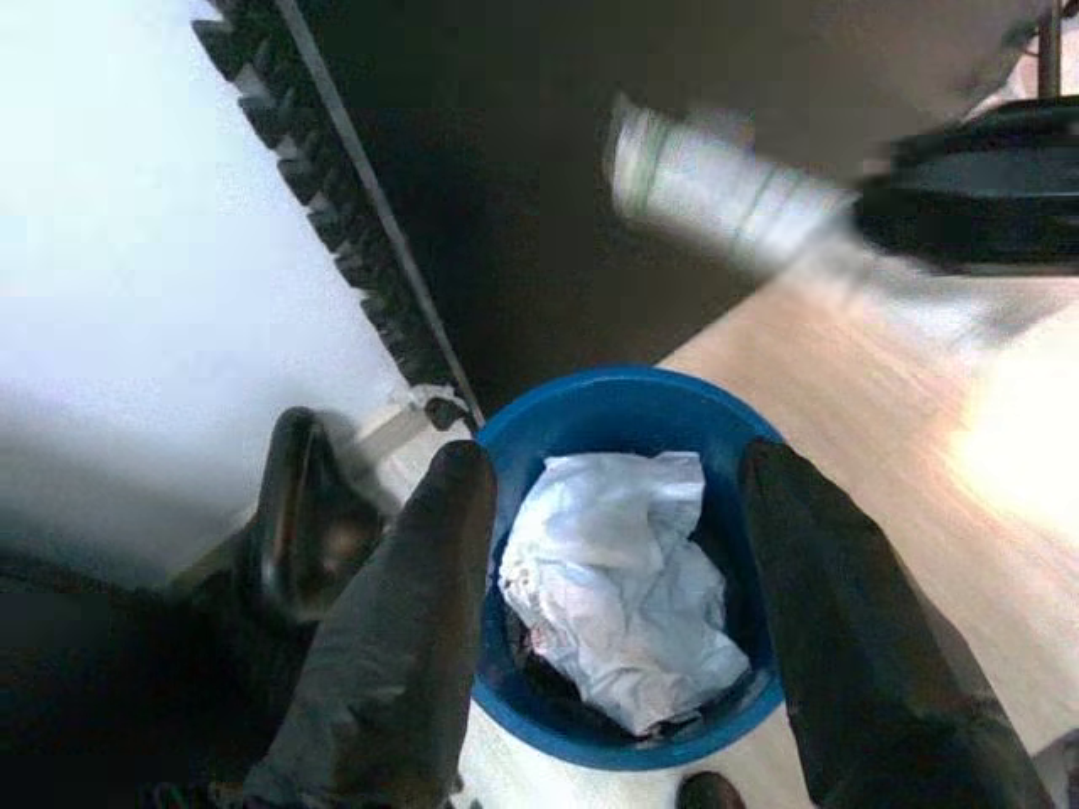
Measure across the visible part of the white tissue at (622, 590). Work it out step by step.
True size ≈ 17.8 cm
Opposite edges: (520, 615), (715, 568)
Size in pixels = √((715 − 520)² + (615 − 568)²) = 201 px
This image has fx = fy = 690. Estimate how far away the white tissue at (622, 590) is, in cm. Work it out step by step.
Distance from the camera = focal length × true size / size in pixels = 690 × 17.8 / 201 = 61.1 cm
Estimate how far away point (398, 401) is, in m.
0.815
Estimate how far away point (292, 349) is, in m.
0.651
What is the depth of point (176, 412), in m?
0.624
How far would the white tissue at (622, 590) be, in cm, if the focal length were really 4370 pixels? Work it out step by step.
Distance from the camera = focal length × true size / size in pixels = 4370 × 17.8 / 201 = 387.0 cm
